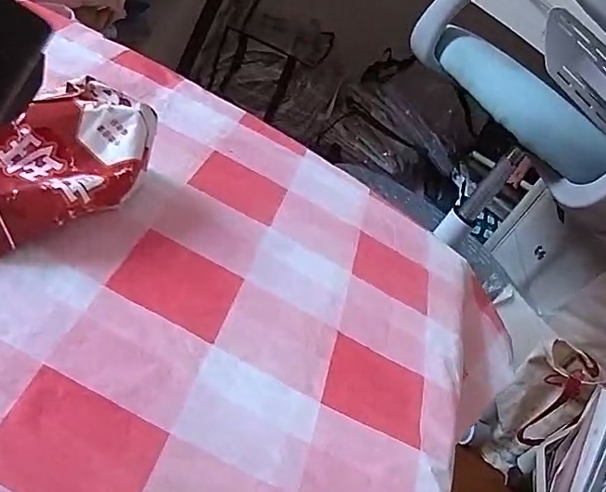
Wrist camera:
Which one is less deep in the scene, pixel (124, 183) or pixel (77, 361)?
Pixel (77, 361).

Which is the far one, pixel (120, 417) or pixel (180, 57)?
Pixel (180, 57).

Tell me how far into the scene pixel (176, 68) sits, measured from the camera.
Approx. 134.6 cm.

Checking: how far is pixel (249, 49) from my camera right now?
Approx. 137.9 cm.

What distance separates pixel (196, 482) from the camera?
Approx. 19.4 cm.

